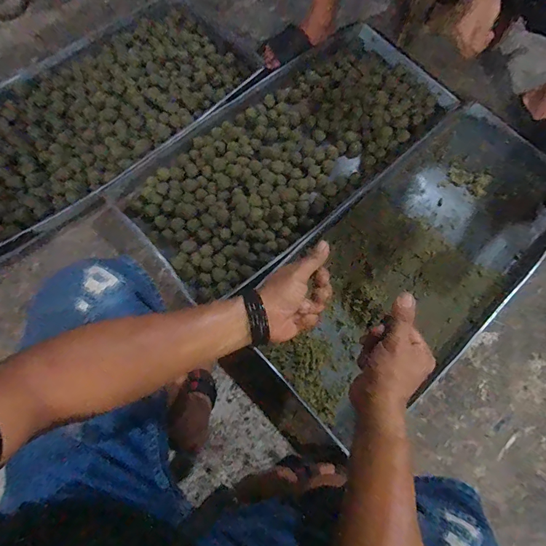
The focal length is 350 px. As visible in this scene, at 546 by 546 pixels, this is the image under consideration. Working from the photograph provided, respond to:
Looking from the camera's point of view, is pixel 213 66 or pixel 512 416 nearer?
pixel 512 416

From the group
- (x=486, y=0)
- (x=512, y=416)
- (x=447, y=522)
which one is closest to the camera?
(x=447, y=522)

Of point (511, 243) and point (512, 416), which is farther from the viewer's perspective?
point (511, 243)

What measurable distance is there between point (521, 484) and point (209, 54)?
3.892 ft

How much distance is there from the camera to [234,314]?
35.7cm

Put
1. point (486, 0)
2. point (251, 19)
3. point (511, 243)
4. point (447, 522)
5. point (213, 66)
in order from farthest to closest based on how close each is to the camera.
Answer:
point (251, 19), point (213, 66), point (511, 243), point (486, 0), point (447, 522)

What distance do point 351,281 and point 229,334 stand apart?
1.465ft

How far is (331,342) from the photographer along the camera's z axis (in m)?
0.728

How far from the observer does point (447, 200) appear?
2.747 feet

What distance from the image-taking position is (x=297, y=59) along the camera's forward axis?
2.927 feet

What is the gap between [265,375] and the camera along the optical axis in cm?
78.7

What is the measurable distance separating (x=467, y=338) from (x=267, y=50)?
849 mm

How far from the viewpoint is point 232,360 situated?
2.586 feet

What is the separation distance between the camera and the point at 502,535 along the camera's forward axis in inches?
25.60

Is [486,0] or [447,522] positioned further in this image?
[486,0]

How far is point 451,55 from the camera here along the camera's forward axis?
940 millimetres

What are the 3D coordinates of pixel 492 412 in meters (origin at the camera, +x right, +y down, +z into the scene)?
(0.449, 0.286, 0.711)

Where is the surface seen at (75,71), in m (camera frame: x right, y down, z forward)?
(-0.492, -0.503, 0.866)

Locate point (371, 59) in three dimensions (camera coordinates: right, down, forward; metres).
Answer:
(0.254, -0.548, 0.895)

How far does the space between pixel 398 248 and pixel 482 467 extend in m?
0.463

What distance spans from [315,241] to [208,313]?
446 millimetres

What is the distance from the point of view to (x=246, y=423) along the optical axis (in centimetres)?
69.5

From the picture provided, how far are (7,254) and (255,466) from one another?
675mm
